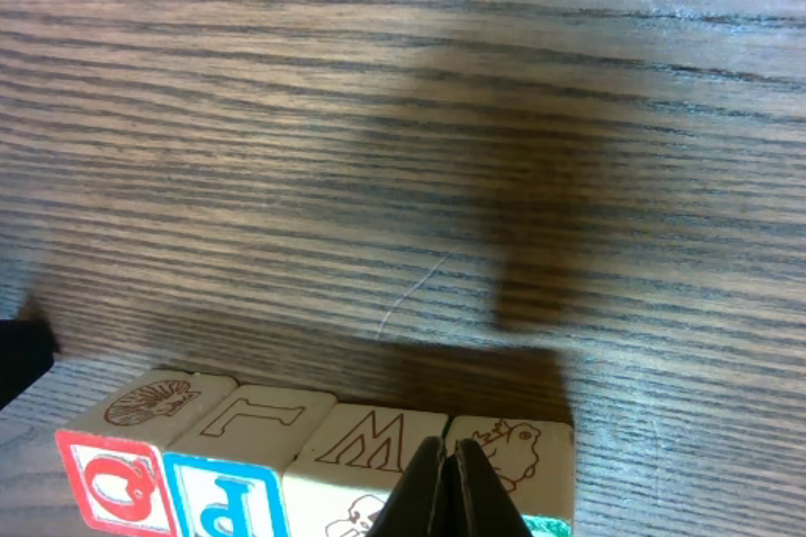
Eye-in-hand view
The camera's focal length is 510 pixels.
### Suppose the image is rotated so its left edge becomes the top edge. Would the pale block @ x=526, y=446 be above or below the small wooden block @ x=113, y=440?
below

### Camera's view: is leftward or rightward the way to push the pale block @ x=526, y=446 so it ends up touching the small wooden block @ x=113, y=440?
leftward

